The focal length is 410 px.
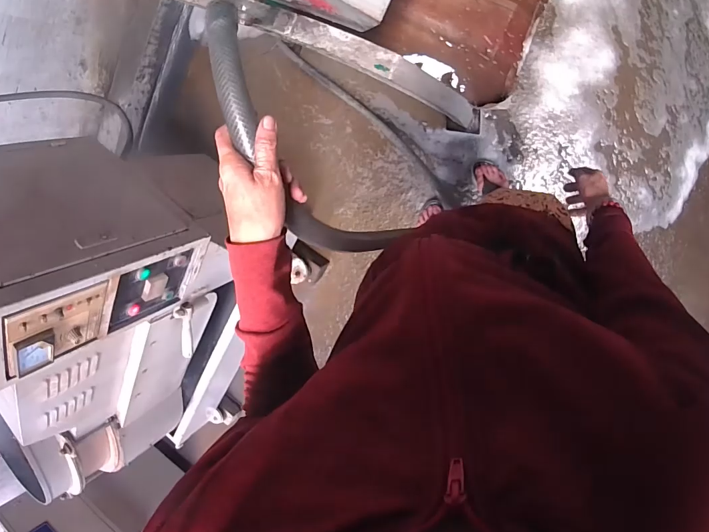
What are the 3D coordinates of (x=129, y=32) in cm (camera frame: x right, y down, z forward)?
(-93.5, -99.6, 134.9)

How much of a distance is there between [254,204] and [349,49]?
457mm

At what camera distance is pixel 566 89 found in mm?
1059

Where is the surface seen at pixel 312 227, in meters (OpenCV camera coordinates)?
(-0.042, -0.038, 0.408)

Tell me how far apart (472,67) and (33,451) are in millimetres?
1554

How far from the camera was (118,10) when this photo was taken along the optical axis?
126.3cm

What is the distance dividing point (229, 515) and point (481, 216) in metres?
0.371

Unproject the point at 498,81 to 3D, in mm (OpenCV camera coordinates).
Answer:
(391, -457, 942)

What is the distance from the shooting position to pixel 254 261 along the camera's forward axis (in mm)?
328

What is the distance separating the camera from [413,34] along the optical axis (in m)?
0.930

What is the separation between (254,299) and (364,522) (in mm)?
219

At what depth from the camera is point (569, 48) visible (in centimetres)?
102.1

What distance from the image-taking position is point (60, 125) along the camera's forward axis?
1391 millimetres

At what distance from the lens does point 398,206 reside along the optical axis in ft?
4.468

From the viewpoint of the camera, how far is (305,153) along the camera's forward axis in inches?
57.10

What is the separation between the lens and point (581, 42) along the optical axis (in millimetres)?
999
